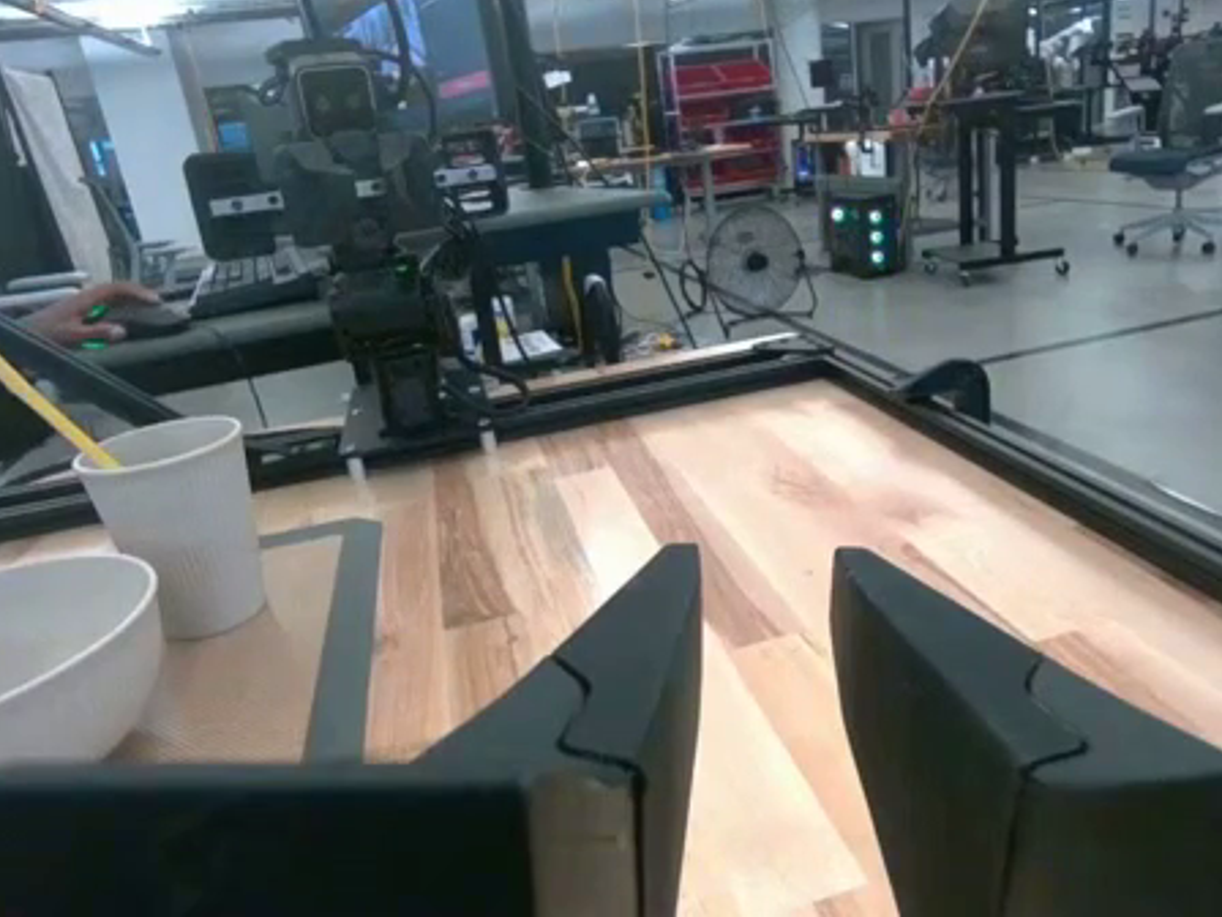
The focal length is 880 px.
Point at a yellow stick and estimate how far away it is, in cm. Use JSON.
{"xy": [55, 413], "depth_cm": 43.7}
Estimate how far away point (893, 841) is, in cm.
8.4
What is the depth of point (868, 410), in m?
0.730
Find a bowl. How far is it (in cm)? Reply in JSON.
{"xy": [23, 642], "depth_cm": 43.5}
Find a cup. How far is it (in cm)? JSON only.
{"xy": [175, 489], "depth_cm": 46.0}
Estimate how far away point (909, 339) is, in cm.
416.6
